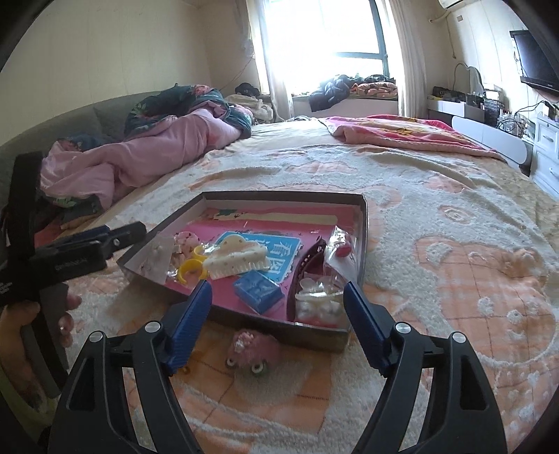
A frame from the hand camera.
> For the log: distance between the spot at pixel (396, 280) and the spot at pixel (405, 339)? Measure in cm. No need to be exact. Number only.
16
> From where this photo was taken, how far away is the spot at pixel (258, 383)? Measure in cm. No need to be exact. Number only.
13
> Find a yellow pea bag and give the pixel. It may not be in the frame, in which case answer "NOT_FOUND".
NOT_FOUND
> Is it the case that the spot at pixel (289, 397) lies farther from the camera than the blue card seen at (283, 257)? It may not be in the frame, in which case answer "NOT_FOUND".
no
